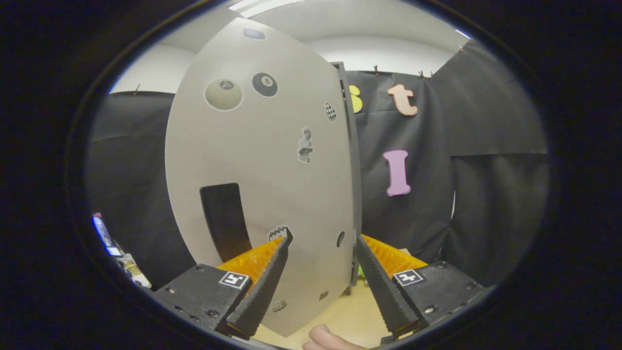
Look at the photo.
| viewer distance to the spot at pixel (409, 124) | 688 millimeters |
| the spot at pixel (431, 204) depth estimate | 703 millimeters |
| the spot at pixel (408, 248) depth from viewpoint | 758 millimeters |
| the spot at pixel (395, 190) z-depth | 745 millimeters |
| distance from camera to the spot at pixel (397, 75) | 651 millimeters |
